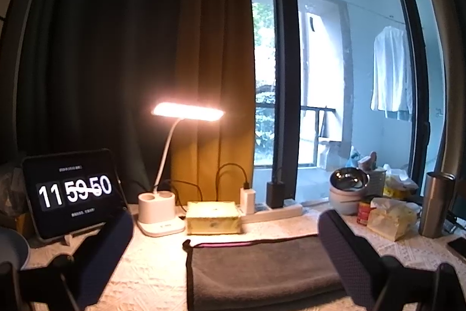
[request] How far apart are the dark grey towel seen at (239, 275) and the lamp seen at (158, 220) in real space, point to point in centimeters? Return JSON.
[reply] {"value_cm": 25.3}
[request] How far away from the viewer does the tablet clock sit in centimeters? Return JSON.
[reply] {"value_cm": 43.9}
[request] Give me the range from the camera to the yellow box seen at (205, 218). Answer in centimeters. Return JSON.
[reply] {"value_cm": 49.7}
